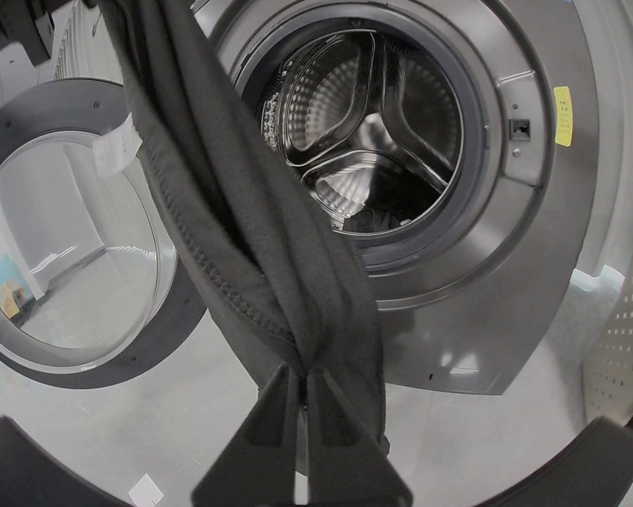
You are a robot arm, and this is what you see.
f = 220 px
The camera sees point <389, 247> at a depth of 28.9 cm.
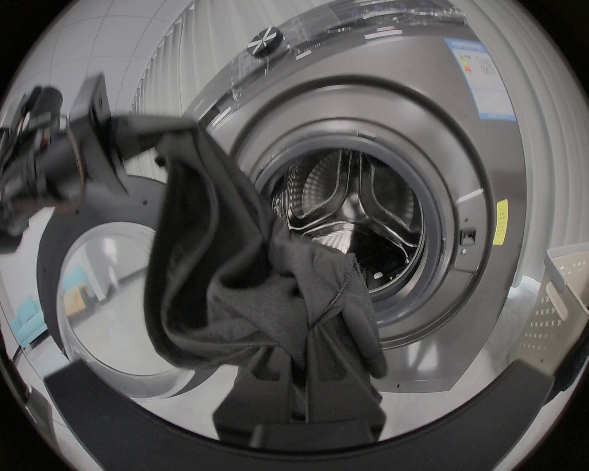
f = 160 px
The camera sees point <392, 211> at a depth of 42.3 cm.
